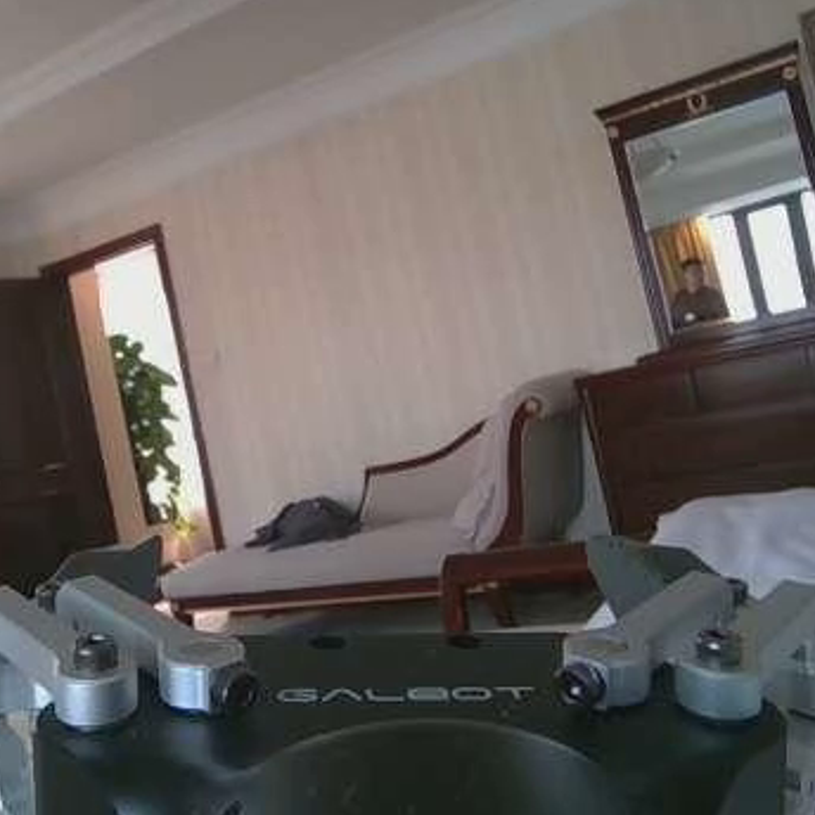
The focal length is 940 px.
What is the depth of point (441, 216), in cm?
409.7
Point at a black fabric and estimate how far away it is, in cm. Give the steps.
Location: (309, 522)
Edges: (256, 530), (354, 513)
Apparent size = sqrt((354 - 256)^2 + (530 - 513)^2) = 99 px
Actual size ≈ 46.6 cm
Depth = focal length * actual size / apparent size = 940 * 46.6 / 99 = 442.5 cm
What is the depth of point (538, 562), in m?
1.921
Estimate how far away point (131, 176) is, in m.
4.991
